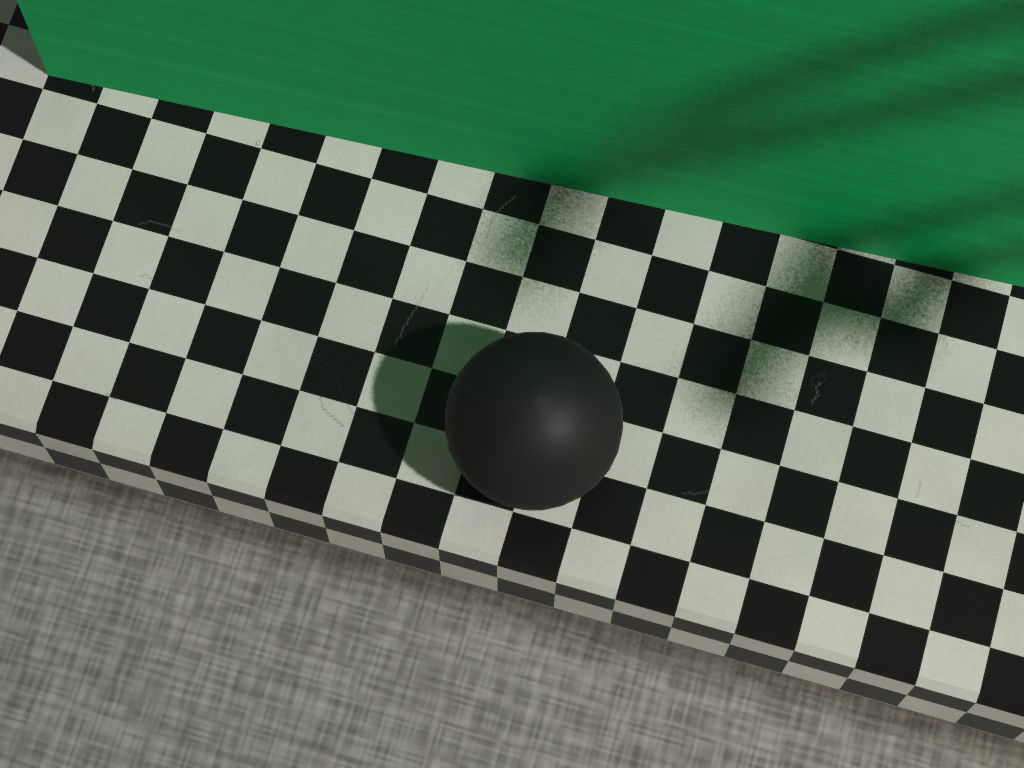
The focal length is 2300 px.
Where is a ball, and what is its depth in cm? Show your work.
Pixel: (533, 421)
Endpoints: (445, 421), (622, 421)
Apparent span = 622 - 445 = 177 px
True span ≈ 3.9 cm
Depth = focal length · true span / apparent span = 2300 · 3.9 / 177 = 50.7 cm
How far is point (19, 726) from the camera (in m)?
1.277
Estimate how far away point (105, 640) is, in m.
1.293
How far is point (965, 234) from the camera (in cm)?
53.3
